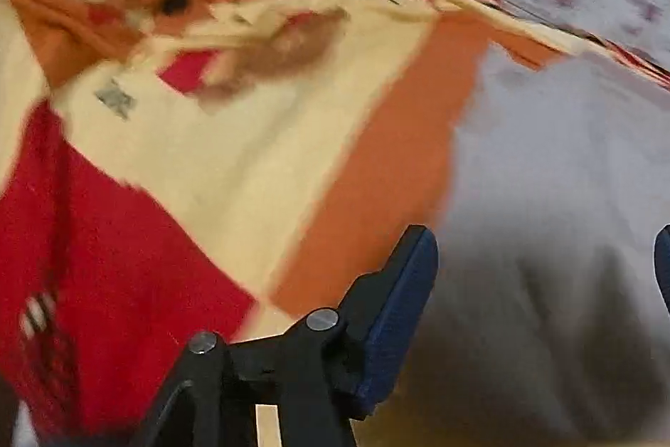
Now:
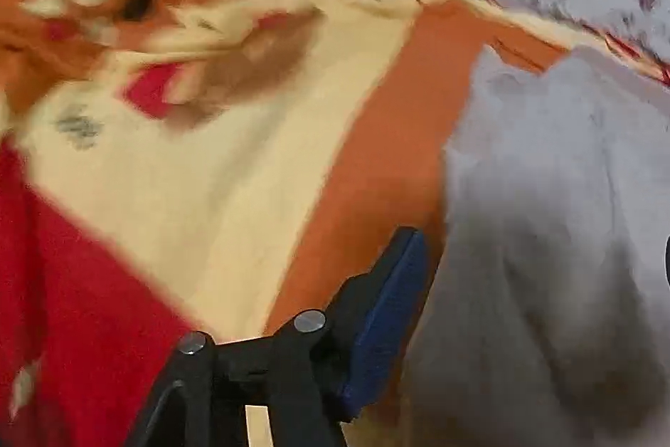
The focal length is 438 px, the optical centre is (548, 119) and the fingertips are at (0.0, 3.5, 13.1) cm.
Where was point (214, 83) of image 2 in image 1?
[245, 69]
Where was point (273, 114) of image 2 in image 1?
[298, 98]
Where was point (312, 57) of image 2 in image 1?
[336, 51]
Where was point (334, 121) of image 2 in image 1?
[354, 107]
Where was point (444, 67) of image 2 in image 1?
[458, 68]
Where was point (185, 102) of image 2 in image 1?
[218, 84]
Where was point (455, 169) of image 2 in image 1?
[464, 160]
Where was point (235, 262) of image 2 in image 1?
[258, 220]
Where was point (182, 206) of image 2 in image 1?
[211, 171]
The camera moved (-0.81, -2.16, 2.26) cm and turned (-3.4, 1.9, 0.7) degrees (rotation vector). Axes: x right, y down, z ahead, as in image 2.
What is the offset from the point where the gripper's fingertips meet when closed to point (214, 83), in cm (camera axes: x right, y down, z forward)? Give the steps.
Match in image 1: (245, 69)
Lens distortion: significant, but it mostly cancels in the depth
Corrected for the turn = (245, 69) rotated by (3.4, -1.9, -0.7) degrees = (220, 45)
Disparity in y = 45 − 83 = -38 px
Pixels from centre = 45 − 119 = -74 px
Depth = (focal length × move down − pixels from centre × move ahead) ÷ disparity = (438 × (-2.16) − (-74) × 2.26) ÷ (-38) = (-946.08 − (-167.24)) ÷ (-38) = -778.84 ÷ (-38) = 20.5 cm
Right of the camera ≈ -19.9 cm
Down from the camera ≈ -2.1 cm
Offset = (right, down, depth) − fingertips = (-19.9, -2.1, 20.5) − (0.0, 3.5, 13.1) = (-19.9, -5.6, 7.4) cm
Between the fingers? no
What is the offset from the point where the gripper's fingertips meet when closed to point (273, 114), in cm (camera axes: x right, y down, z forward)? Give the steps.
Match in image 1: (298, 98)
Lens distortion: significant, but it mostly cancels in the depth
Corrected for the turn = (298, 98) rotated by (3.4, -1.9, -0.7) degrees = (277, 74)
Disparity in y = 74 − 114 = -40 px
Pixels from centre = 74 − 119 = -45 px
Depth = (focal length × move down − pixels from centre × move ahead) ÷ disparity = (438 × (-2.16) − (-45) × 2.26) ÷ (-40) = (-946.08 − (-101.7)) ÷ (-40) = -844.38 ÷ (-40) = 21.1 cm
Right of the camera ≈ -15.4 cm
Down from the camera ≈ -0.2 cm
Offset = (right, down, depth) − fingertips = (-15.4, -0.2, 21.1) − (0.0, 3.5, 13.1) = (-15.4, -3.7, 8.0) cm
Between the fingers? no
